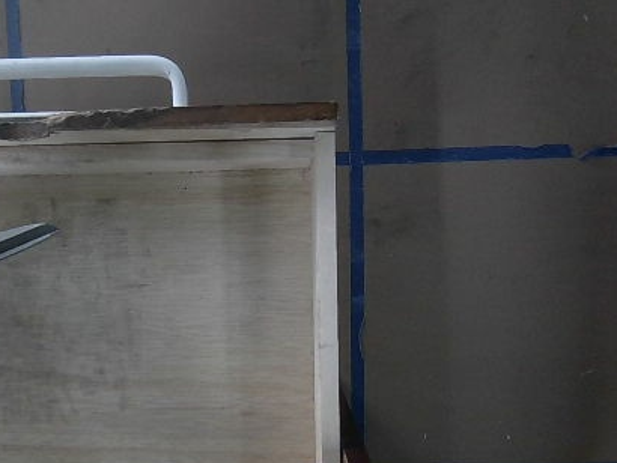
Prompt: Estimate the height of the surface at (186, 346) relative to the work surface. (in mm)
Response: Around 119 mm.

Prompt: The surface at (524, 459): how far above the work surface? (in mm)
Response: Around 0 mm.

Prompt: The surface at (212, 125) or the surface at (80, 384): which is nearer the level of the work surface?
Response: The surface at (80, 384).

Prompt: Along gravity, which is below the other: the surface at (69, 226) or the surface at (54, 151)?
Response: The surface at (69, 226).

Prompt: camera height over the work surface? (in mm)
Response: Around 511 mm.

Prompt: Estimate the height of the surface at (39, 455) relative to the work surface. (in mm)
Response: Around 127 mm.

